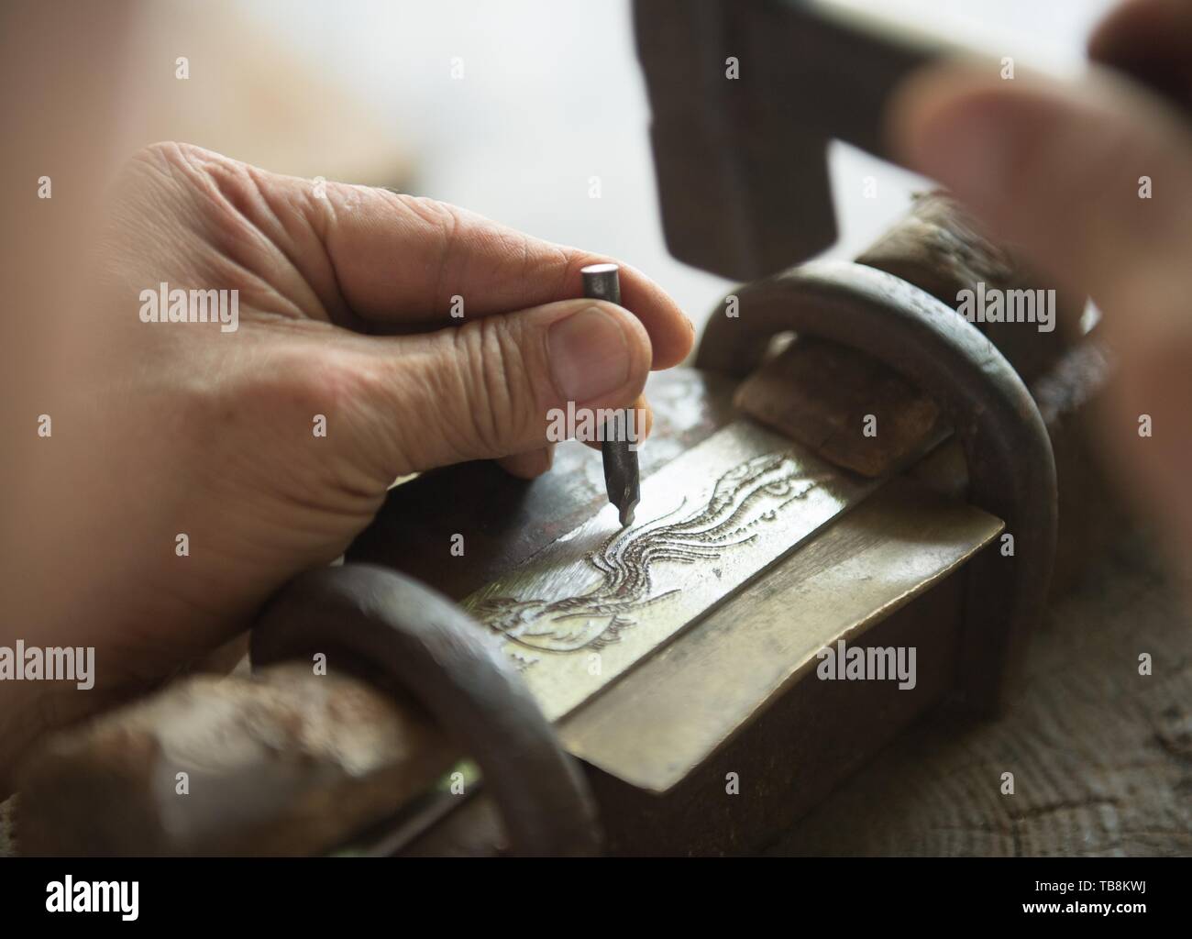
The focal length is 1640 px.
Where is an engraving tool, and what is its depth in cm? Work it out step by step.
Position in the image: (620, 422)
Edges: (601, 265), (627, 524)
Span in the image = sqrt((627 - 601)**2 + (524 - 265)**2) = 260 px
Physical span ~ 5.6 cm
Depth = focal length * physical span / span in the image = 1640 * 5.6 / 260 = 35.3 cm
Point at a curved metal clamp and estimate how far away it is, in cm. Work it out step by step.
Position in the image: (968, 409)
Edges: (814, 262), (1043, 609)
Span in the image = sqrt((1043 - 814)**2 + (609 - 262)**2) = 416 px
Physical span ~ 9.2 cm
Depth = focal length * physical span / span in the image = 1640 * 9.2 / 416 = 36.3 cm
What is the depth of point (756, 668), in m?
0.314
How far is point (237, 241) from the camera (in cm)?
35.0
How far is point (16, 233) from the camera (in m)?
0.320
